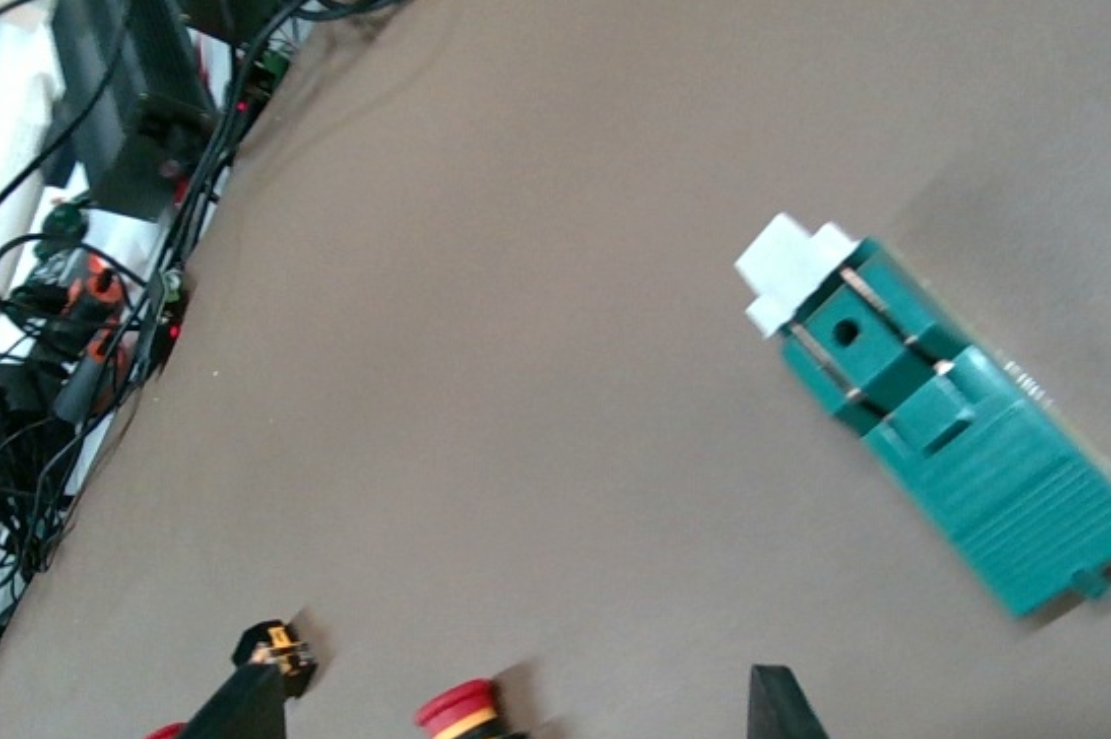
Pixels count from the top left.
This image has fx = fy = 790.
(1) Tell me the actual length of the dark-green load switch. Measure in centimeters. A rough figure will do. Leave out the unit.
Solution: 14
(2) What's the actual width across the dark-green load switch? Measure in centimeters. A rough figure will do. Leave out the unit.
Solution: 4
